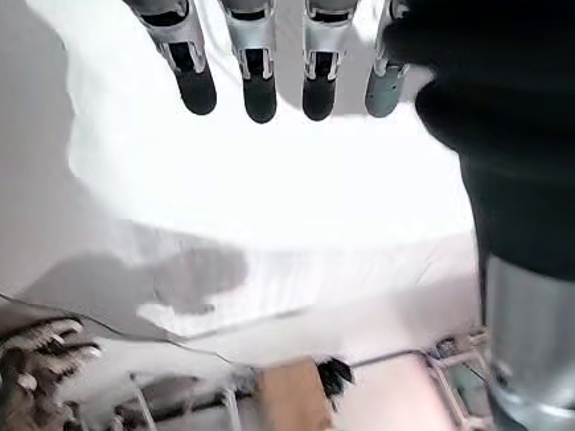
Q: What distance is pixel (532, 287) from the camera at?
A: 8.1 cm
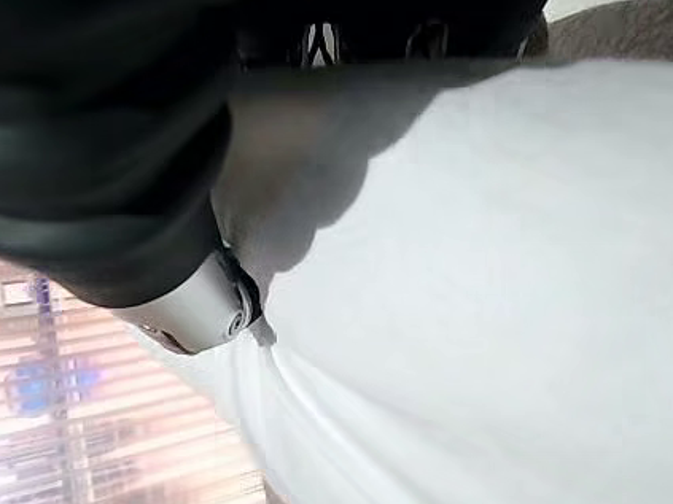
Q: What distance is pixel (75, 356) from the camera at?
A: 92.6 cm
